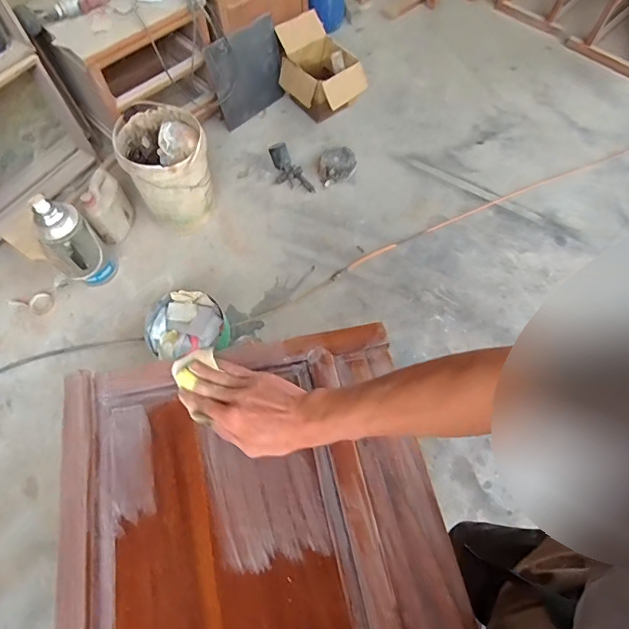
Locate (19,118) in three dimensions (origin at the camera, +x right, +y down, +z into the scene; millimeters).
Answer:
(-1158, -767, 1663)

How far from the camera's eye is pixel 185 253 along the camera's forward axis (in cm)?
161.9

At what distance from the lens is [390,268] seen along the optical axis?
1552 millimetres

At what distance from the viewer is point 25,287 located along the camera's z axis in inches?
60.87

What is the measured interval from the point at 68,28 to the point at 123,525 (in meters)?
1.620

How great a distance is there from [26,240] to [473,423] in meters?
1.756

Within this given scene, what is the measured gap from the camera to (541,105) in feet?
6.078

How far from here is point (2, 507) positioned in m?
1.242

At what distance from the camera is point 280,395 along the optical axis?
48.3 centimetres

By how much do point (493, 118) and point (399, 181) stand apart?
21.77 inches

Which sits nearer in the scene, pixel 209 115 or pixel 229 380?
pixel 229 380

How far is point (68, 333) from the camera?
1481 mm

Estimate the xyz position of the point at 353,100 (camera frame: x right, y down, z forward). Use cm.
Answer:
(16.7, -91.8, 181.7)

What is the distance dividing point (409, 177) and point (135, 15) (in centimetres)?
112.3

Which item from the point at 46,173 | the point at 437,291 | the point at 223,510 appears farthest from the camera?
the point at 46,173

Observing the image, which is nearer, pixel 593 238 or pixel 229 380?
pixel 229 380

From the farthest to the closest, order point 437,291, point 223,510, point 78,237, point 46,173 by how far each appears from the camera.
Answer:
point 46,173 > point 437,291 > point 78,237 > point 223,510

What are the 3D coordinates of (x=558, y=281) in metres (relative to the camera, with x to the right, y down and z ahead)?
(0.873, -0.120, 1.520)

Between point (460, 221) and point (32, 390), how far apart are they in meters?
1.627

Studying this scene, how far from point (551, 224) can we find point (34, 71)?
1.965 m

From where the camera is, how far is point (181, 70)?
1.688 metres

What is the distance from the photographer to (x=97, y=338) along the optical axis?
1.485 metres

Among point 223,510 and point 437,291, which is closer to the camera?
point 223,510
